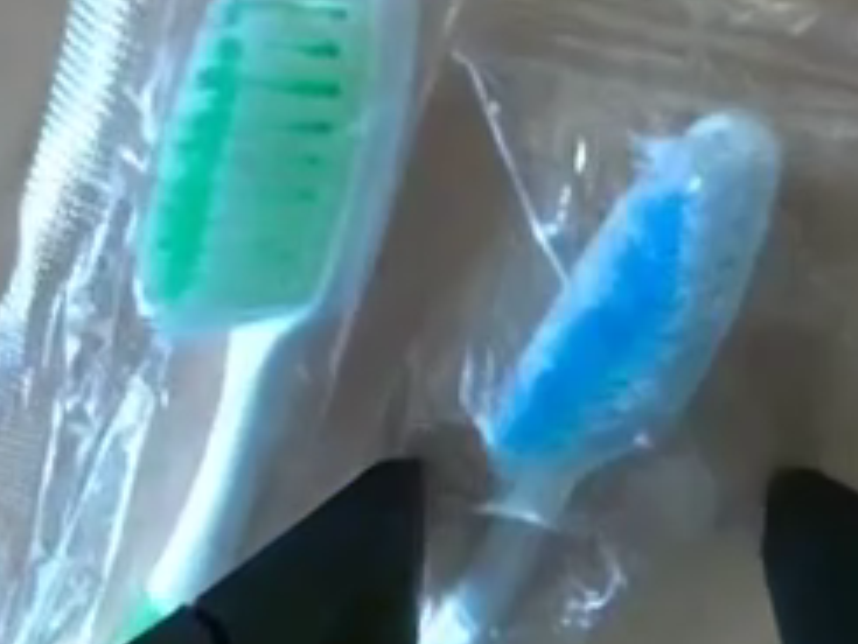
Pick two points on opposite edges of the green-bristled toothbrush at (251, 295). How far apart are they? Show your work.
Real span ~ 1.6 cm
Opposite edges: (138, 264), (334, 318)
Span in pixels = sqrt((334 - 138)**2 + (318 - 264)**2) = 203 px
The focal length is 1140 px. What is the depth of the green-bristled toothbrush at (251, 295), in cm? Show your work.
Distance = focal length * real span / span in pixels = 1140 * 1.6 / 203 = 9.0 cm
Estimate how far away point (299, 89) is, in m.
0.086
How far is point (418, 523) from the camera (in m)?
0.099
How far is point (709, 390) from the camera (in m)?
0.095
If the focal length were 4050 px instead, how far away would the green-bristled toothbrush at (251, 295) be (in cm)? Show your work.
Distance = focal length * real span / span in pixels = 4050 * 1.6 / 203 = 31.9 cm
